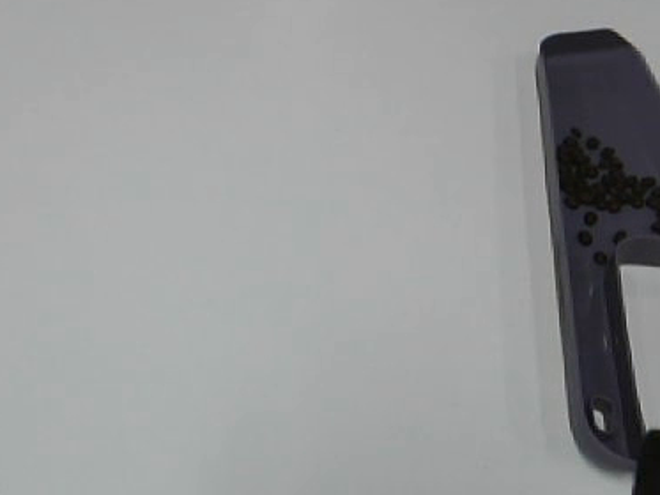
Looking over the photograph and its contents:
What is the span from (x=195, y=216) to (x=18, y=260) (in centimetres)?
9.8

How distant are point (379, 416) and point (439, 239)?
0.392 feet

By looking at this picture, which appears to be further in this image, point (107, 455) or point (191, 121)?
point (191, 121)

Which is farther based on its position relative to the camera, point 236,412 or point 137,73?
point 137,73

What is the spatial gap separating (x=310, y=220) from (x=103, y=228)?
116 millimetres

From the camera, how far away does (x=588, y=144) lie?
53.6cm

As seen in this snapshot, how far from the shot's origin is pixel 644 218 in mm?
502

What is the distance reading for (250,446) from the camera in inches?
15.92

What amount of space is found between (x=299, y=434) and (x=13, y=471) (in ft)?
0.428

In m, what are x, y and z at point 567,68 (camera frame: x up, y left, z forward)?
(0.119, -0.157, 0.584)

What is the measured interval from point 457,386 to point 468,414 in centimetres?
1.6

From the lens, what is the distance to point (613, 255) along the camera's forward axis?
1.560 feet

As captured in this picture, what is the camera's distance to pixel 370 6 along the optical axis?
0.632 meters

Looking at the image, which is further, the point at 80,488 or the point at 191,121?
the point at 191,121

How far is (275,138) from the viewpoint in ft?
1.771

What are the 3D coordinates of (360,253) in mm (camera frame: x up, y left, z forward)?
(-3, -17, 483)

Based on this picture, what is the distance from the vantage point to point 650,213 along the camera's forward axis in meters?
0.505

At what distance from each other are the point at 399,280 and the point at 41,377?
7.46 inches

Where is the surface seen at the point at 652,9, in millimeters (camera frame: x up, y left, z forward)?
(171, -231, 639)

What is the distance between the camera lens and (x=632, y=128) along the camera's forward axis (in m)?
0.549

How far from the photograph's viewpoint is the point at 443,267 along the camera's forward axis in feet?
1.569
